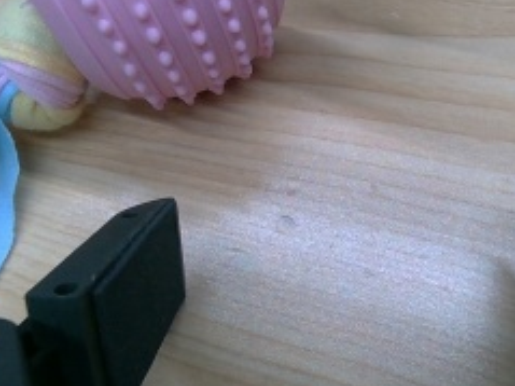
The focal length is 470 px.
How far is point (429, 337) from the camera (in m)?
0.097
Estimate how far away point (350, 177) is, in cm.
11.5
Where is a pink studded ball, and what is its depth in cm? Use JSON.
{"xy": [160, 20], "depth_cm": 8.9}
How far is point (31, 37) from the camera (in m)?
0.096
